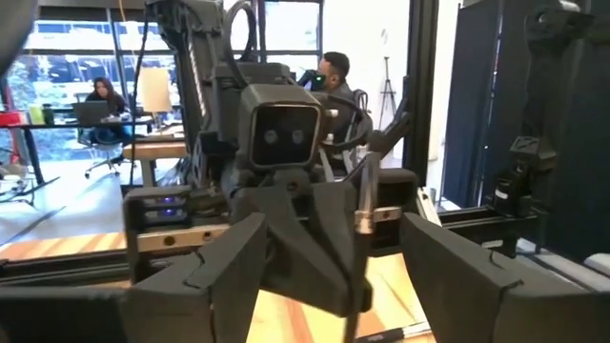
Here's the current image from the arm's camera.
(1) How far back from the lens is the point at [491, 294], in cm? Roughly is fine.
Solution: Roughly 6 cm
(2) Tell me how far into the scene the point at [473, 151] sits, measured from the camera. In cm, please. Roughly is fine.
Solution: Roughly 255 cm
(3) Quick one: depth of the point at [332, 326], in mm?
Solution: Roughly 376 mm
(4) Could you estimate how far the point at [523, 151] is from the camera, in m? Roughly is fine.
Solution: Roughly 0.59 m
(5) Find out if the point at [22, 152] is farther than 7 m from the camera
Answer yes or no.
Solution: No
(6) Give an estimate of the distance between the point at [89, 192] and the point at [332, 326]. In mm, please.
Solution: Roughly 4093 mm
